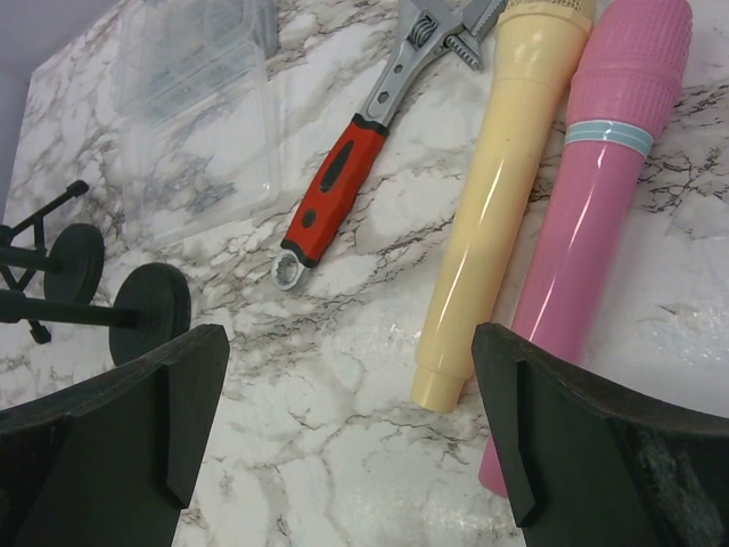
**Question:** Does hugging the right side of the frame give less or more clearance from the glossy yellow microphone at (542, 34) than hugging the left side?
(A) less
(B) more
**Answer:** (A) less

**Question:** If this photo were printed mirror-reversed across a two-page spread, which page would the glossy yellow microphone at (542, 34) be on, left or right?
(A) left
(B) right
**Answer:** (A) left

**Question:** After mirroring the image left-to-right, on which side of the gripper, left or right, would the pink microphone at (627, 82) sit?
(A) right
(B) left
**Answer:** (B) left

